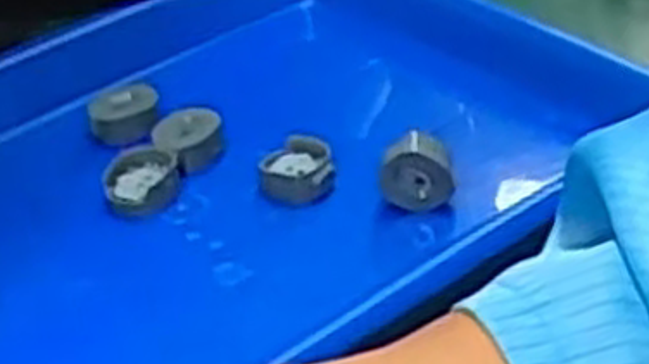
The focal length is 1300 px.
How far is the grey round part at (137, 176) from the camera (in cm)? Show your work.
Opposite edges: (103, 181), (180, 181)
True span ≈ 2.9 cm
Span in pixels = 180 - 103 = 77 px
Depth = focal length * true span / span in pixels = 1300 * 2.9 / 77 = 49.0 cm
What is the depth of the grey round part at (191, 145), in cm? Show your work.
Opposite edges: (150, 139), (223, 139)
True span ≈ 2.9 cm
Span in pixels = 223 - 150 = 73 px
Depth = focal length * true span / span in pixels = 1300 * 2.9 / 73 = 51.6 cm
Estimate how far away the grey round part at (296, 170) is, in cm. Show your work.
Opposite edges: (258, 170), (335, 170)
True span ≈ 2.9 cm
Span in pixels = 335 - 258 = 77 px
Depth = focal length * true span / span in pixels = 1300 * 2.9 / 77 = 49.0 cm
